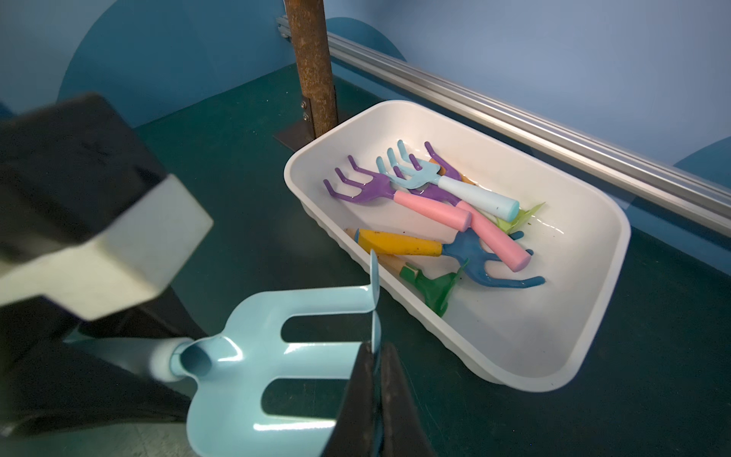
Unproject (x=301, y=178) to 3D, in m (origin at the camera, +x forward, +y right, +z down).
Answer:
(0.335, -0.081, -0.053)

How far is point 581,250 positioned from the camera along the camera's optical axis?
0.991 feet

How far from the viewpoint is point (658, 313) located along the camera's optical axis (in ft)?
0.932

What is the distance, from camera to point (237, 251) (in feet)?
1.148

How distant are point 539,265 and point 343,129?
31.0 centimetres

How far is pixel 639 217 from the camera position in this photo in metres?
0.342

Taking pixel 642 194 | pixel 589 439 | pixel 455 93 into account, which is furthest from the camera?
pixel 455 93

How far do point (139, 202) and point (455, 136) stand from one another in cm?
39.4

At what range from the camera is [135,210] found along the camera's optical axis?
66 mm

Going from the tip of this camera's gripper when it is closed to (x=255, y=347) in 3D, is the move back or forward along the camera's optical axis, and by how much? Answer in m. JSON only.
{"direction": "forward", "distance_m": 0.032}

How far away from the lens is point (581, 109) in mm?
346

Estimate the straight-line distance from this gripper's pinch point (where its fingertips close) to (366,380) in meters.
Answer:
0.018

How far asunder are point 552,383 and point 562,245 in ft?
0.629

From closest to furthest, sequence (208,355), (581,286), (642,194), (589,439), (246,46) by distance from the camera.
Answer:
1. (208,355)
2. (589,439)
3. (581,286)
4. (642,194)
5. (246,46)

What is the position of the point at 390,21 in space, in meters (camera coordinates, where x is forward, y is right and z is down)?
(0.496, 0.053, -0.360)

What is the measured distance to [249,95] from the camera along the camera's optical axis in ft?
2.093

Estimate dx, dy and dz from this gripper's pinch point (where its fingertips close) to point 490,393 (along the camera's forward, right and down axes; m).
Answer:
(0.150, 0.121, 0.103)

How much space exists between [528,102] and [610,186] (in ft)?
0.514

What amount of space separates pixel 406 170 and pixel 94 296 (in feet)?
1.258

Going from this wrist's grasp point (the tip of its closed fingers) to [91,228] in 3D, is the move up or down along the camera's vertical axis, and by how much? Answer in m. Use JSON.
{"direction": "up", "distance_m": 0.049}

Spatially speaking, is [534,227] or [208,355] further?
[534,227]

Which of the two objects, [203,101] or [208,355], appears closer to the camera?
[208,355]

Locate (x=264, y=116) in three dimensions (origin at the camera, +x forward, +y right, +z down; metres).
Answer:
(0.565, -0.220, -0.216)

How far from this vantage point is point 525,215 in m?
0.340

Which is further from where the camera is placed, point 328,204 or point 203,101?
point 203,101

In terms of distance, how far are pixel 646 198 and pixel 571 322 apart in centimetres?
19.7

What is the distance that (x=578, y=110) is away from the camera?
34.9 cm
